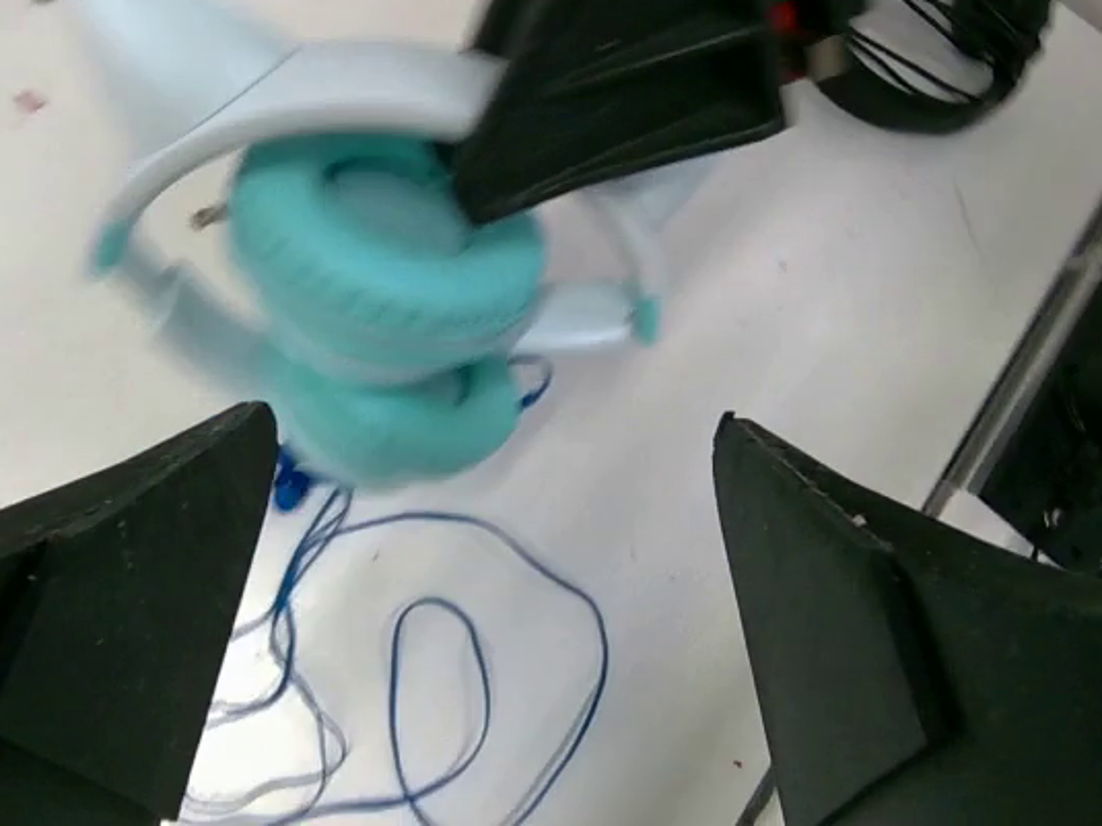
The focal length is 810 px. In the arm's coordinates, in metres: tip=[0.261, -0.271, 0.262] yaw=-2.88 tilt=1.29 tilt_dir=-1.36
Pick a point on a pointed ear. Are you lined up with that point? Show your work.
Pointed ear: pixel (174, 48)
Spot straight below the gripper: (415, 584)
Error right in the picture ≈ -0.073 m
Error up in the picture ≈ 0.087 m
Picture right, in the arm's axes = (cos(yaw), sin(yaw)) = (cos(-2.88), sin(-2.88)) = (-0.966, -0.259)
Picture up, in the arm's axes = (-sin(yaw), cos(yaw)) = (0.259, -0.966)
Move = error right × picture right + error up × picture up = -0.073 × (-0.966, -0.259) + 0.087 × (0.259, -0.966) = (0.093, -0.065) m
Goal = tip + move = (0.261, -0.271) + (0.093, -0.065) = (0.354, -0.336) m
Distance to move = √(0.093² + (-0.065)²) = 0.113 m
Lined up (within 0.02 m)? 0.113 ≥ 0.02, so no
